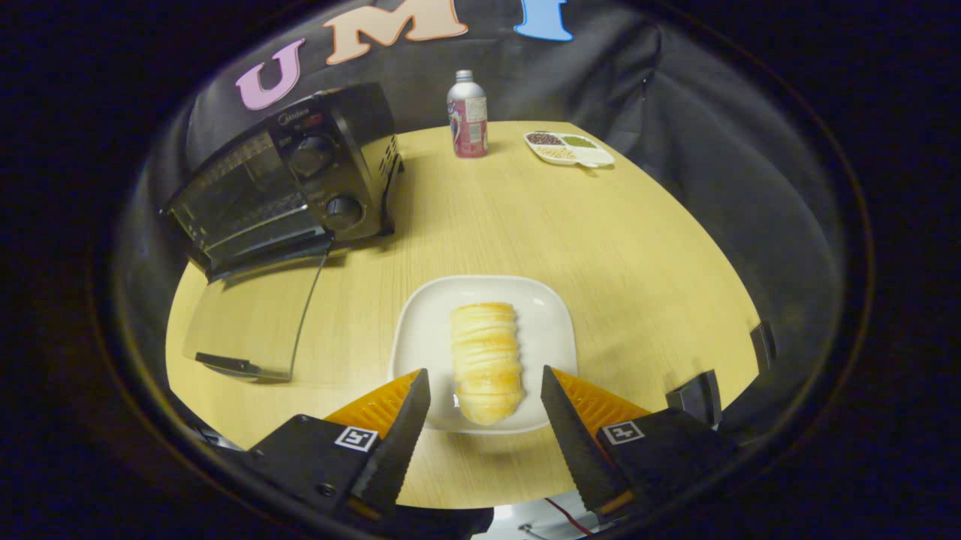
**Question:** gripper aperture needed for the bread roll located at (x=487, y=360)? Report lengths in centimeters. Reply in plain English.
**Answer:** The real width of the bread roll located at (x=487, y=360) is roughly 4.9 centimeters.

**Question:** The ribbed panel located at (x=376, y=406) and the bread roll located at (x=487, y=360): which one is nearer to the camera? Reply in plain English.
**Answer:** Checking the ribbed panel located at (x=376, y=406) against the bread roll located at (x=487, y=360), the one with less depth is the ribbed panel.

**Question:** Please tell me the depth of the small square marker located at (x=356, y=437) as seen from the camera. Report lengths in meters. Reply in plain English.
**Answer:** In this image, the depth of the small square marker located at (x=356, y=437) is roughly 0.059 meters.

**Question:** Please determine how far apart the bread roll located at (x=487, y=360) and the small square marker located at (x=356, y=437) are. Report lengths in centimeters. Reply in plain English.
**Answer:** As the crow flies, the bread roll located at (x=487, y=360) to the small square marker located at (x=356, y=437) is 11.4 centimeters.

